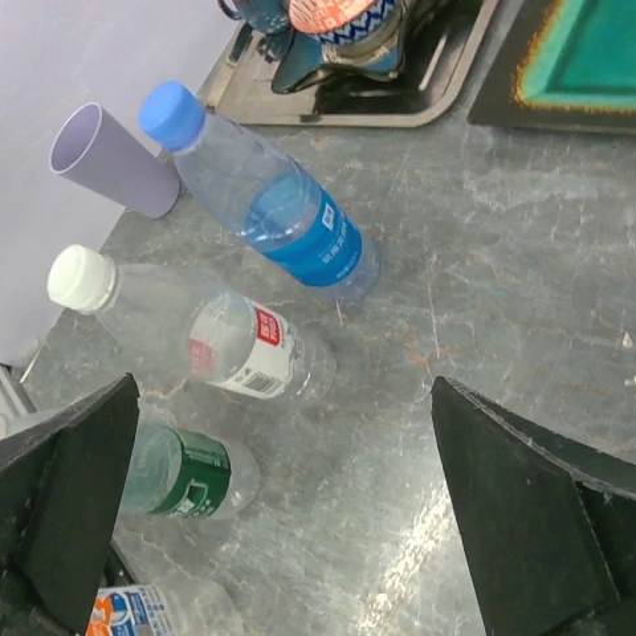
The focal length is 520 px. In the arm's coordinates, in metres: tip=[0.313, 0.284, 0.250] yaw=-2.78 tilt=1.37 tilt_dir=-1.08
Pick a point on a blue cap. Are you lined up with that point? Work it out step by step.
Blue cap: pixel (171, 115)
Going straight down, the gripper lands at: (491, 491)
Gap right in the picture ≈ -0.075 m
Gap up in the picture ≈ 0.166 m
Picture right, in the arm's axes = (cos(yaw), sin(yaw)) = (cos(-2.78), sin(-2.78)) = (-0.935, -0.354)
Picture up, in the arm's axes = (-sin(yaw), cos(yaw)) = (0.354, -0.935)
Move = gap right × picture right + gap up × picture up = -0.075 × (-0.935, -0.354) + 0.166 × (0.354, -0.935) = (0.129, -0.129) m
New position = tip + move = (0.313, 0.284) + (0.129, -0.129) = (0.442, 0.155) m
Distance to move = √(0.129² + (-0.129)²) = 0.182 m
Lined up (within 0.02 m)? 0.182 ≥ 0.02, so no
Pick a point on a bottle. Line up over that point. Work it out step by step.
Bottle: pixel (251, 186)
Going straight down, the gripper lands at: (491, 491)
Gap right in the picture ≈ -0.069 m
Gap up in the picture ≈ 0.160 m
Picture right, in the arm's axes = (cos(yaw), sin(yaw)) = (cos(-2.78), sin(-2.78)) = (-0.935, -0.354)
Picture up, in the arm's axes = (-sin(yaw), cos(yaw)) = (0.354, -0.935)
Move = gap right × picture right + gap up × picture up = -0.069 × (-0.935, -0.354) + 0.160 × (0.354, -0.935) = (0.121, -0.125) m
New position = tip + move = (0.313, 0.284) + (0.121, -0.125) = (0.434, 0.159) m
Distance to move = √(0.121² + (-0.125)²) = 0.174 m
Lined up to begin with (within 0.02 m)? 0.174 ≥ 0.02, so no
